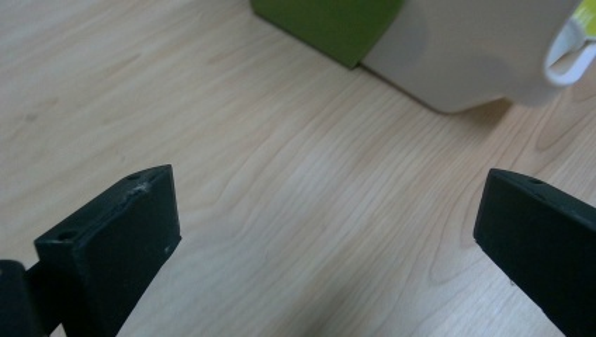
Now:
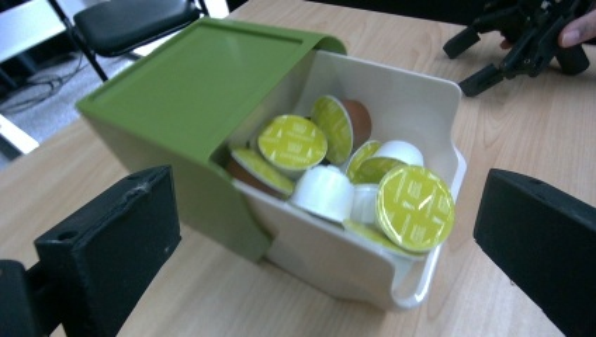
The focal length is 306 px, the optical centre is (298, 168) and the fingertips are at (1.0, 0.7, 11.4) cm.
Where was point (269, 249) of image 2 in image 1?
[377, 42]
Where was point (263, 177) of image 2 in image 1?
out of view
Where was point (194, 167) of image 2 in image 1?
out of view
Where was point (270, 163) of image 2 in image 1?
out of view
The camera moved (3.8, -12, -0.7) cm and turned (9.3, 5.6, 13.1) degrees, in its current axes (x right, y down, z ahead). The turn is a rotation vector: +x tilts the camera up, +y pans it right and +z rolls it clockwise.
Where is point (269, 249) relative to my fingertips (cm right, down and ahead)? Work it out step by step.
Match in image 1: (377, 42)
Lens distortion: small
Corrected for the turn = (377, 42) rotated by (-9.3, -5.6, -13.1) degrees = (320, 88)
Parallax in y = 88 - 249 = -161 px
Pixels from centre = 88 - 168 = -80 px
Depth = (focal length × move down - pixels from centre × move ahead) / parallax = (306 × (-12) - (-80) × (-0.7)) / (-161) = (-3672 - 56) / (-161) = -3728 / (-161) = 23.2 cm
Right of the camera = (x - centre x) × depth / focal length = (269 - 298) × 23.2 / 306 = -2.2 cm
Down from the camera = (y - centre y) × depth / focal length = (249 - 168) × 23.2 / 306 = 6.1 cm
From the fingertips = (right, down, depth) - fingertips = (-2.2, 6.1, 23.2) - (1.0, 0.7, 11.4) = (-3.2, 5.4, 11.8) cm
Is that point where the fingertips would close? no
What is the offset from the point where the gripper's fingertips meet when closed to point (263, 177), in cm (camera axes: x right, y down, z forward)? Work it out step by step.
Match in image 1: out of view, so can't triangulate
Estimated depth ≈ 20.0 cm
Right of the camera = (x - centre x) × depth / focal length = (263 - 298) × 20.0 / 306 = -2.3 cm
Down from the camera = (y - centre y) × depth / focal length = (177 - 168) × 20.0 / 306 = 0.6 cm
From the fingertips = (right, down, depth) - fingertips = (-2.3, 0.6, 20.0) - (1.0, 0.7, 11.4) = (-3.3, -0.1, 8.6) cm
Is that point where the fingertips would close? no
